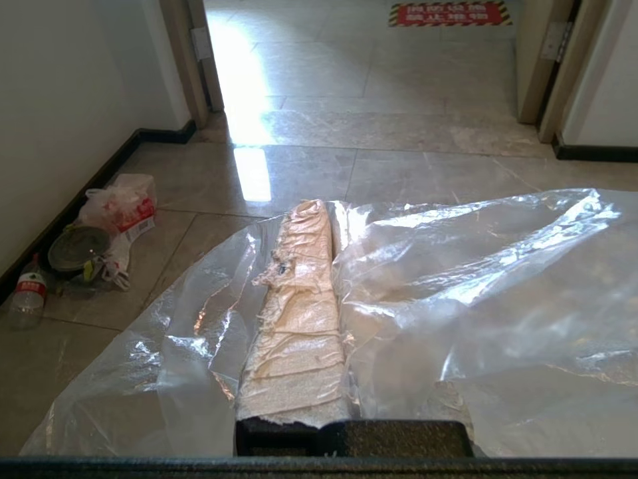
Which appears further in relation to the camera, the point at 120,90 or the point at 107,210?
the point at 120,90

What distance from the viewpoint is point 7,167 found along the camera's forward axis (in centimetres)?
97.9

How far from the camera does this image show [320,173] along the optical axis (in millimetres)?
1307

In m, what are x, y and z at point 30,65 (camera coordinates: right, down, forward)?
(-0.715, -0.431, 1.015)

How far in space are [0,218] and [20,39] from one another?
43.0cm

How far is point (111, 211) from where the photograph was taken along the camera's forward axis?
1078 mm

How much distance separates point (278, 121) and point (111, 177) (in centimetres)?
60.6

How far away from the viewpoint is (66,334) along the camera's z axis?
2.997 feet

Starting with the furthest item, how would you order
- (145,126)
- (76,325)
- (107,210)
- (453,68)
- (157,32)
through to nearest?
1. (453,68)
2. (145,126)
3. (157,32)
4. (107,210)
5. (76,325)

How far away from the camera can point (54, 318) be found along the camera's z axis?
946 mm

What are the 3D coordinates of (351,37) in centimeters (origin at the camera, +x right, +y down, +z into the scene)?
(15.6, -100.6, 215.9)

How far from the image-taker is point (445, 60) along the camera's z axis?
1.90m

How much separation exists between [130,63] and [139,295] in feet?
2.59

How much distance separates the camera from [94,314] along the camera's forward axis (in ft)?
3.12

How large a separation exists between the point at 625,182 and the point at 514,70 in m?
0.78

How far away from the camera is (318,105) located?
1.64 m

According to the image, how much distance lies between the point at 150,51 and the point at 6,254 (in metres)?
0.72

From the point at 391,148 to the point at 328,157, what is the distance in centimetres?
20.4

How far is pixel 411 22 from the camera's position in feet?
7.54

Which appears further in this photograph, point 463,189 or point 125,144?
point 125,144

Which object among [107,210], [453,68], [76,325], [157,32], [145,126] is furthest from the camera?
[453,68]

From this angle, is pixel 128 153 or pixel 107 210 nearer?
pixel 107 210

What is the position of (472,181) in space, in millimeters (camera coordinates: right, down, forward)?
(430, -162, 1243)
